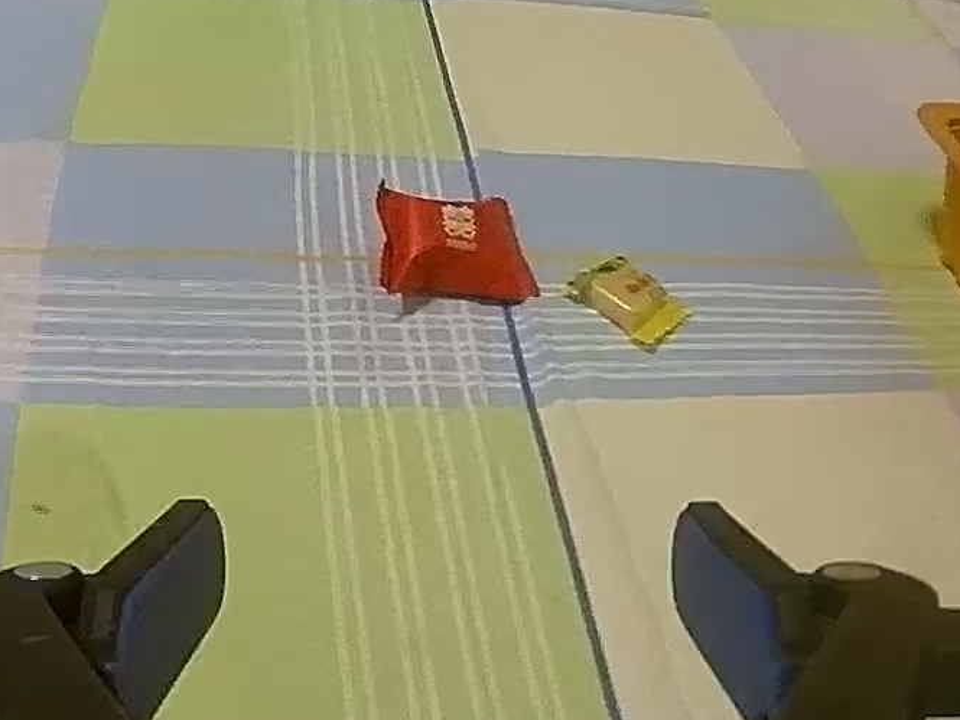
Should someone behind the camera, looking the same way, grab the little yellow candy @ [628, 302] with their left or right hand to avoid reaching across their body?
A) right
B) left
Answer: A
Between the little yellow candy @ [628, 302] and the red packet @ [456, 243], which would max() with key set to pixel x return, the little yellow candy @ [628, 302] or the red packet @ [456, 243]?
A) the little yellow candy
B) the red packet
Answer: A
